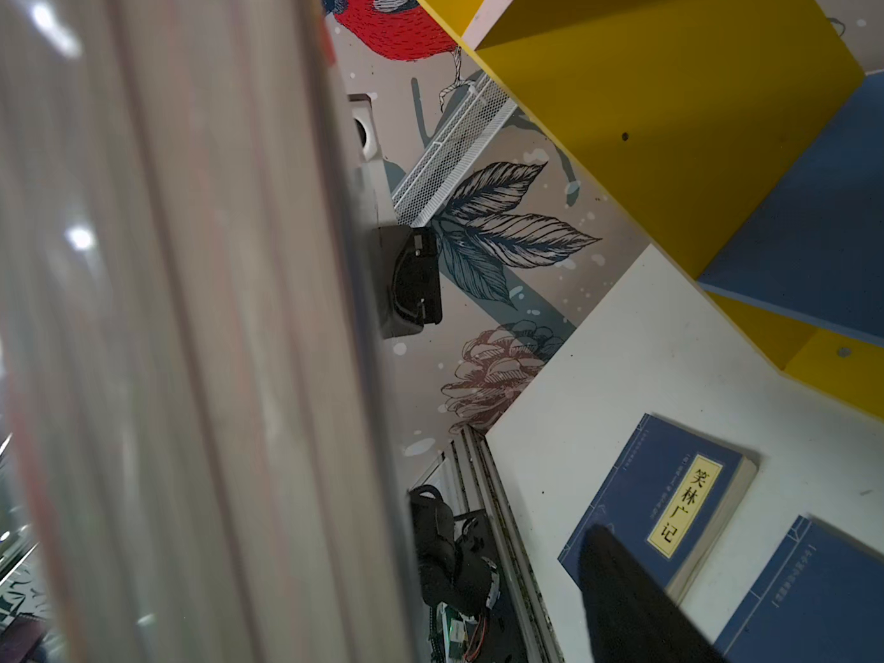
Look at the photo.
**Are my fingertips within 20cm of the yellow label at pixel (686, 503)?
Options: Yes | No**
No

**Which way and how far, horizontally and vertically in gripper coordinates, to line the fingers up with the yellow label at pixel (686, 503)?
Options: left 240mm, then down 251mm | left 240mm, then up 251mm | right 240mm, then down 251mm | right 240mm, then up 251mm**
right 240mm, then down 251mm

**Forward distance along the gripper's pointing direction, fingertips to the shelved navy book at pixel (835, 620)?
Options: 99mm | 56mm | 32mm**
99mm

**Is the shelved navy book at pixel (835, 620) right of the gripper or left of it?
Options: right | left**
right

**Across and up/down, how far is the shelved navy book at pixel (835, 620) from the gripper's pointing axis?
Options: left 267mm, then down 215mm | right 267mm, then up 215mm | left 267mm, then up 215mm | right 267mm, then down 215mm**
right 267mm, then down 215mm

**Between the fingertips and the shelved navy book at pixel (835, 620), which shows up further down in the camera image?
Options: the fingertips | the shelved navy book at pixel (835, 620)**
the shelved navy book at pixel (835, 620)

